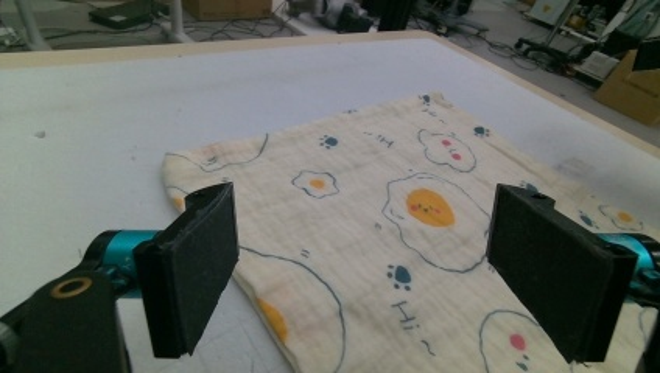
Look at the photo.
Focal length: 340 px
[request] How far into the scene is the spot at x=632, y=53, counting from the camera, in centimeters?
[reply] Approximately 236 centimeters.
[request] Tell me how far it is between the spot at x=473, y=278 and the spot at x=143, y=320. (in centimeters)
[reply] Around 17 centimeters, point to point.
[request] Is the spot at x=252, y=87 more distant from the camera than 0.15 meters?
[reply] Yep.
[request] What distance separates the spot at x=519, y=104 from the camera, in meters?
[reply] About 0.41 meters from the camera.
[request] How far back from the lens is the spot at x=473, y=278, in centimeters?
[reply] The camera is 19 centimeters from the spot at x=473, y=278.
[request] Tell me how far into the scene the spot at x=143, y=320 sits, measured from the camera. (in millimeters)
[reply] It's roughly 141 millimeters from the lens.
